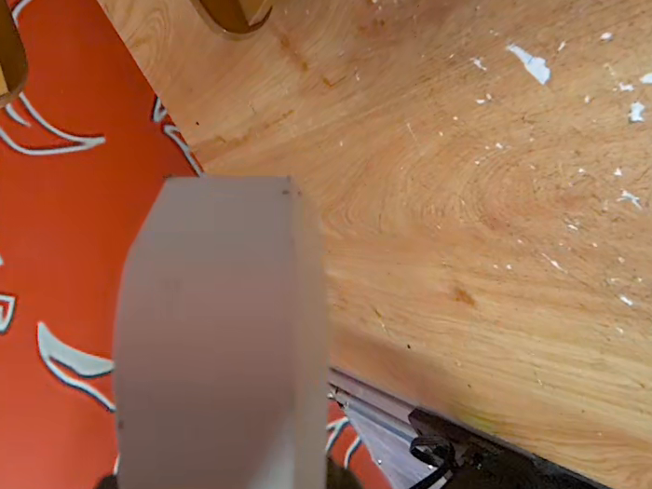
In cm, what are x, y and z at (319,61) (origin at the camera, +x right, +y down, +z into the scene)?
(-0.5, -10.0, 35.9)

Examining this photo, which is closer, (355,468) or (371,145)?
(371,145)

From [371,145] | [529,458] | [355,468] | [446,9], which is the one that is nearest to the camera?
[446,9]

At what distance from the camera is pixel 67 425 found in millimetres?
676

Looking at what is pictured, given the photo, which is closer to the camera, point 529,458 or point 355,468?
point 529,458

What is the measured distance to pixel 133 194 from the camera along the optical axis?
0.704 meters

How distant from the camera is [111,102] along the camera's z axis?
690 millimetres

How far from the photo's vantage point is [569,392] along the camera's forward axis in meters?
0.368

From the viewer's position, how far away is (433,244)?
0.384m

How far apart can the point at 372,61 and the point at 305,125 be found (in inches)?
4.33

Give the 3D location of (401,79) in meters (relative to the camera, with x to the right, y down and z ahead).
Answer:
(0.035, -0.077, 0.310)

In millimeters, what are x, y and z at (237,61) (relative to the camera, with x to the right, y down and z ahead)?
(-67, -127, 443)

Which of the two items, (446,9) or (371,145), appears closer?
(446,9)

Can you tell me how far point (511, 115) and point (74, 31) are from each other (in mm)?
572

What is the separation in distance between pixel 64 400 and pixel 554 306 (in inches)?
21.25

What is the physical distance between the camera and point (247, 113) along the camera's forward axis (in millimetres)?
485

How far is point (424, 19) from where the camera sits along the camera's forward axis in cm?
27.3

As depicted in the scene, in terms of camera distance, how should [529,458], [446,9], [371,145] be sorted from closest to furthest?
1. [446,9]
2. [371,145]
3. [529,458]

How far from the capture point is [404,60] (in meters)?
0.299

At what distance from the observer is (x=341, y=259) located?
1.692 feet

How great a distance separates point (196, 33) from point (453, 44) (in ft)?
0.880

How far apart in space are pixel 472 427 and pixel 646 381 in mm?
206

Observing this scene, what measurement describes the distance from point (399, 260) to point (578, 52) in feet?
0.729
